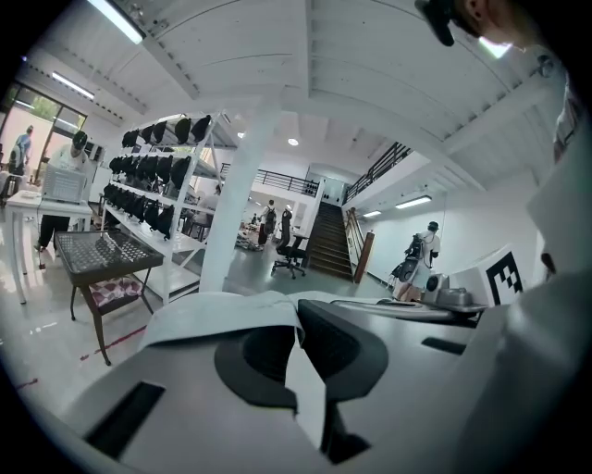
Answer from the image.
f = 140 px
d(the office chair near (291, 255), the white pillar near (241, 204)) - 1.3 m
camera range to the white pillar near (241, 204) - 1.4 m
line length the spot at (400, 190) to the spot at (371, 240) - 1.4 m
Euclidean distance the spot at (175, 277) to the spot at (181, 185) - 1.0 m
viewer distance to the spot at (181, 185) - 0.9 m
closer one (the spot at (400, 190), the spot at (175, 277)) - the spot at (175, 277)
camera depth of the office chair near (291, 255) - 2.4 m
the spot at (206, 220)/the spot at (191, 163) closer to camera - the spot at (191, 163)
